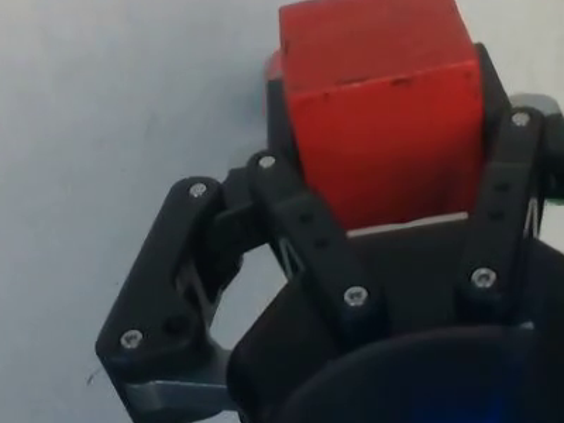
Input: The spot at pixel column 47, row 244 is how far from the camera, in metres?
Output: Looking through the camera, the spot at pixel column 47, row 244 is about 0.470 m away.
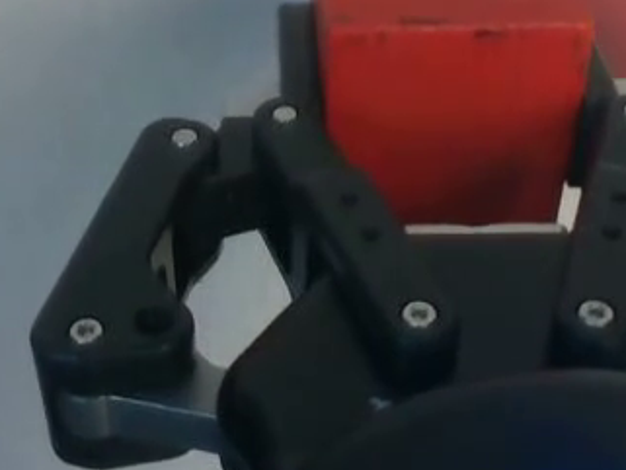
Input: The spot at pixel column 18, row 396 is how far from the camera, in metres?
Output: Looking through the camera, the spot at pixel column 18, row 396 is about 0.424 m away.
